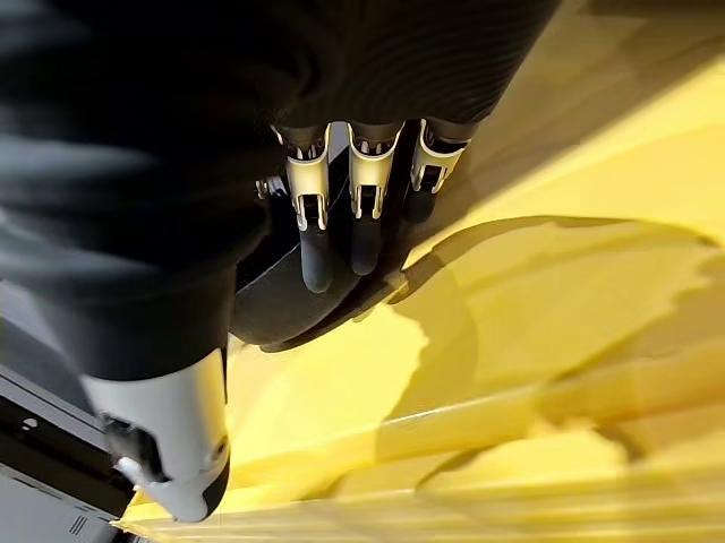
From the viewpoint of this shot, is pixel (502,384) under 40 millimetres away? Answer yes or no.
=> No
For pixel (483,158) and pixel (648,171), how much farther from the camera is the first? Use millimeters.
=> 73 millimetres
How far away does pixel (687,60) sit from the point where this was shot? Use millimeters.
=> 112 millimetres
If I'm looking through this camera, how far away is pixel (660,89)? Use millimeters.
=> 114 millimetres
I'd like to know the distance between pixel (687,60) and pixel (648,171). Use millimeters.
=> 52 millimetres
Need depth of pixel (213,405) from the camera. Use millimeters.
=> 75 millimetres
Need depth of pixel (569,378) from the camera. Use millimeters.
=> 75 millimetres
